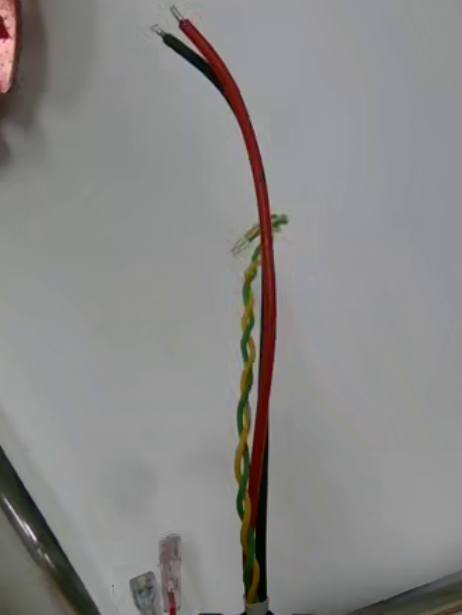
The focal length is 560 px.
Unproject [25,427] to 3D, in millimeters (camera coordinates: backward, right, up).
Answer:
(-189, -70, -41)

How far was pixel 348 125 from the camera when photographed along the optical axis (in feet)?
0.528

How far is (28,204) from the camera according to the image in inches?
7.01

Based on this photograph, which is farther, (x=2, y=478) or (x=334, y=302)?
(x=2, y=478)

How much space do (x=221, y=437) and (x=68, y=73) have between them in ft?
0.392

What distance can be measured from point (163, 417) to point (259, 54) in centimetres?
11.3

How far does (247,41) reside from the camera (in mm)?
162

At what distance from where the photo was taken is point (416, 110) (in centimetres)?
15.8

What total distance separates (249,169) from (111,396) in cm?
8.5

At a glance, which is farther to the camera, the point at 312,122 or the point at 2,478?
the point at 2,478

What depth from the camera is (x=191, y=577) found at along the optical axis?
0.619 feet

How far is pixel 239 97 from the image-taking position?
16.3 cm

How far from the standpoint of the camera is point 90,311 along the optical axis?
18.0 cm

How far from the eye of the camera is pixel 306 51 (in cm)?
16.0

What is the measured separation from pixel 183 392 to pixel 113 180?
0.226 ft

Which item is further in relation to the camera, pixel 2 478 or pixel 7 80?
pixel 2 478

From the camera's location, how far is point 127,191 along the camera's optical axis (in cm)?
17.3

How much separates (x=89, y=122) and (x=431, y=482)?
15.4 centimetres

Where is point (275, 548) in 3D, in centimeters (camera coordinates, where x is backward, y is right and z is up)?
(-18.2, 1.5, -8.2)

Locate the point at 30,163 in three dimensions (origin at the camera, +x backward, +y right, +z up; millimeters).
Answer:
(-176, -61, 43)

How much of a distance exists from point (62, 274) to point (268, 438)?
84 millimetres
